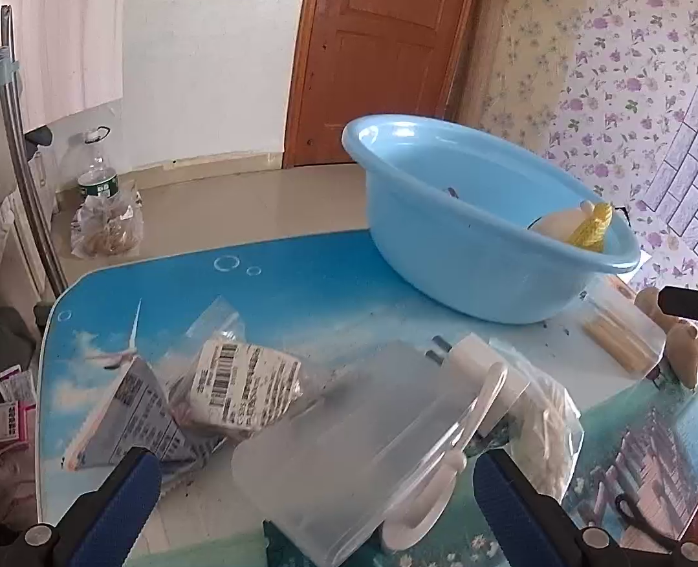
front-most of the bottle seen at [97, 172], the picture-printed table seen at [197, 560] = the picture-printed table
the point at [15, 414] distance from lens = 53 cm
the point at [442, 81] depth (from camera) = 186 cm
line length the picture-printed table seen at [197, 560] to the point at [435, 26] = 209 cm
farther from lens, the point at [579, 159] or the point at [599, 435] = the point at [579, 159]
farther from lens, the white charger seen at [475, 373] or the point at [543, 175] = the point at [543, 175]
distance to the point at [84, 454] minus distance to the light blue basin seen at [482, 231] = -8 cm
